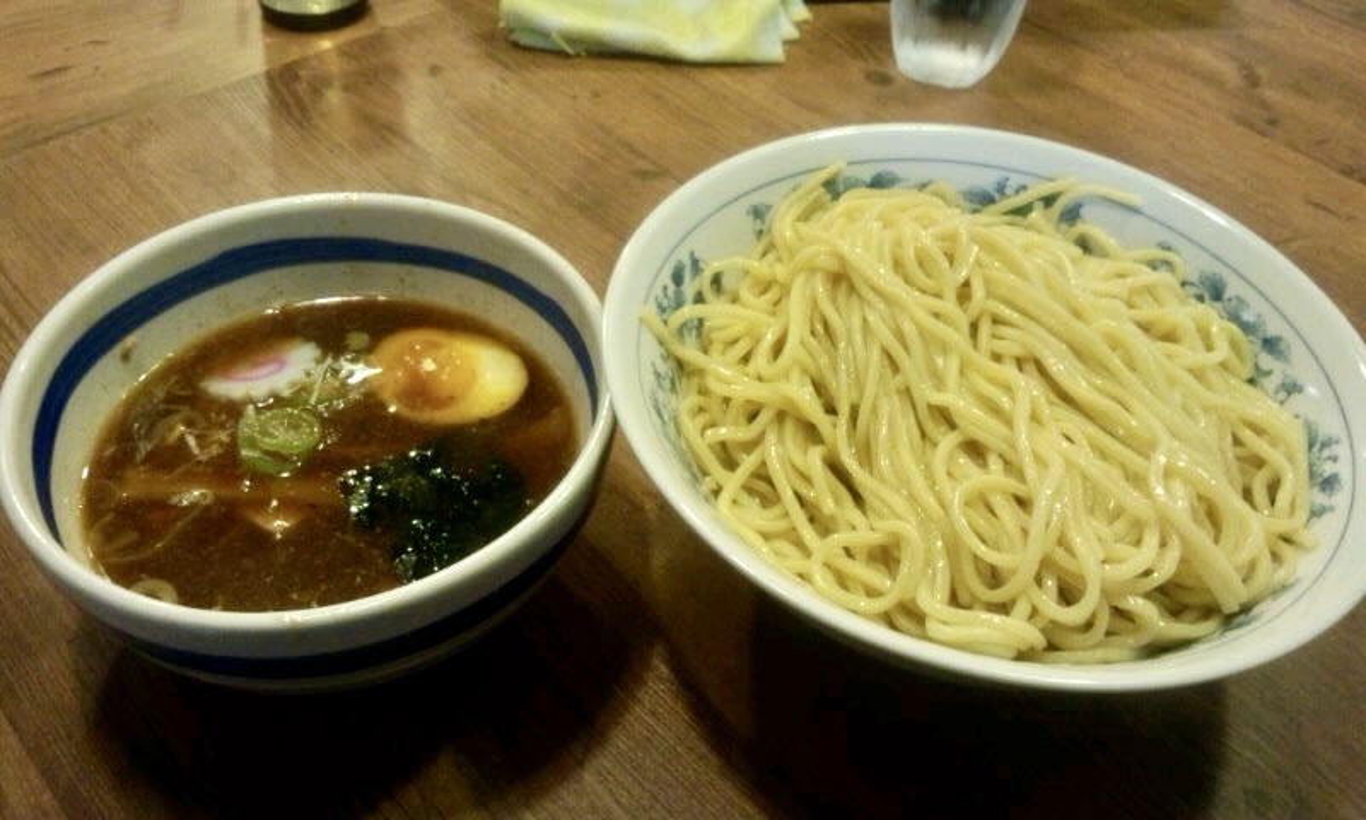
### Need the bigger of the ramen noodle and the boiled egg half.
ramen noodle

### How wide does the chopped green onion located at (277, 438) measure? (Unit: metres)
0.026

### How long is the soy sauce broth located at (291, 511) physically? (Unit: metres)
0.146

